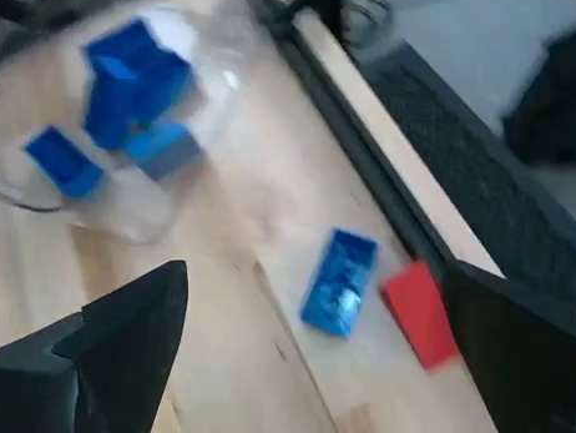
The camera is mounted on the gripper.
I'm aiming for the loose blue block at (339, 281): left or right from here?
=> right
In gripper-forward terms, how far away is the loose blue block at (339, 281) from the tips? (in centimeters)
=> 13.0 cm
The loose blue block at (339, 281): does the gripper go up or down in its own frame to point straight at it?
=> down
